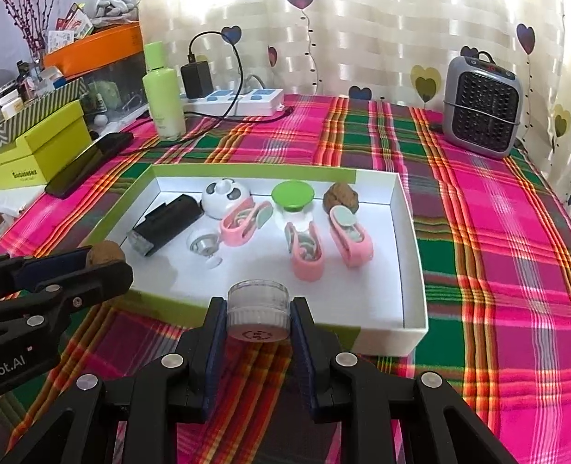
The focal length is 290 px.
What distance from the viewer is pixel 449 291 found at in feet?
0.59

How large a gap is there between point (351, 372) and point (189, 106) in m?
0.49

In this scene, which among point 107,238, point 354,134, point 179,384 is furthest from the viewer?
point 354,134

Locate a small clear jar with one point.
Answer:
(257,309)

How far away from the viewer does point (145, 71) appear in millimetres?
524

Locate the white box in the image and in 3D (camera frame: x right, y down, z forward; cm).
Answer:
(408,220), at (8.8, -0.8, 19.1)

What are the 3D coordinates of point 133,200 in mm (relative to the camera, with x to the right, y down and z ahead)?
(-143, -30, 241)

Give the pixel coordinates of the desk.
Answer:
[512,248]

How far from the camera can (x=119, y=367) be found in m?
0.15

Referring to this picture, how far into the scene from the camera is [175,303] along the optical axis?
0.15 metres

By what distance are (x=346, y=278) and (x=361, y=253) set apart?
21mm

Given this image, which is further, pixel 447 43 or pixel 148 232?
pixel 447 43

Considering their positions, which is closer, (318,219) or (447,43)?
(318,219)

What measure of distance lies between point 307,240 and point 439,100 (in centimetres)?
45.5

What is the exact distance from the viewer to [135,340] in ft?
0.54

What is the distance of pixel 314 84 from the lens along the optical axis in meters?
0.51

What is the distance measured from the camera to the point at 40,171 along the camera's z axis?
0.33 metres

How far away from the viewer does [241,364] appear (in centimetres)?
15.4

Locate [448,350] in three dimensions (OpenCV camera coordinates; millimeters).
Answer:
(106, 74, 149)

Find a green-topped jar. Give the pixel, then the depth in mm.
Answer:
(292,197), 216 mm

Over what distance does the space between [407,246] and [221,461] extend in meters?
0.18
